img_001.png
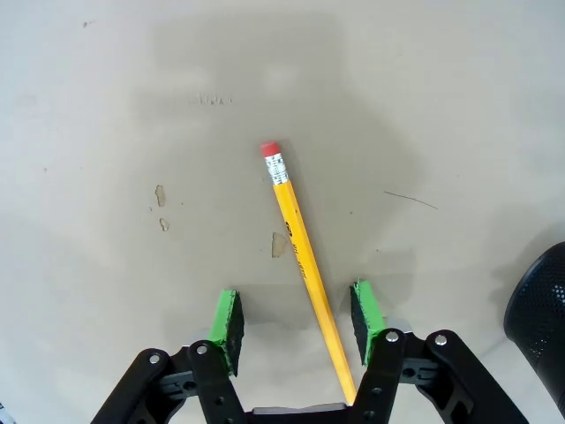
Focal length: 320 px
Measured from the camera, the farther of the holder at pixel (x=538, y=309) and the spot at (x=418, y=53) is the holder at pixel (x=538, y=309).
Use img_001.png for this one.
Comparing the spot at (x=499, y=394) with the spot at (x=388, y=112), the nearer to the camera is the spot at (x=499, y=394).
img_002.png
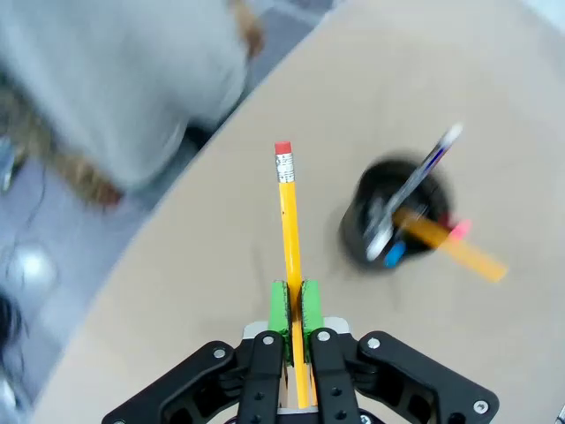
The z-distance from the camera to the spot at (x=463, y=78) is 14.3 inches.
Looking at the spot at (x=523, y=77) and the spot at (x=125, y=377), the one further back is the spot at (x=523, y=77).
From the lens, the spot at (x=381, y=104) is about 14.0 inches away.
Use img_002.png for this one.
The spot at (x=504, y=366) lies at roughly 11.1 inches from the camera.
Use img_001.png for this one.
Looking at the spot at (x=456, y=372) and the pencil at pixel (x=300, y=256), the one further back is the pencil at pixel (x=300, y=256).
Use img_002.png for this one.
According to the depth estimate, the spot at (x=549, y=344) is 11.1 inches from the camera.
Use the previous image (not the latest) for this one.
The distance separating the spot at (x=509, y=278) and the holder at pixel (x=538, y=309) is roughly 1.0 inches.
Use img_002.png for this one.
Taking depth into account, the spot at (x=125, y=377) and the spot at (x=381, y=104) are 17.0 inches apart.
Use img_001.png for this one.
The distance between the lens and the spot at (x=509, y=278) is 5.9 inches.
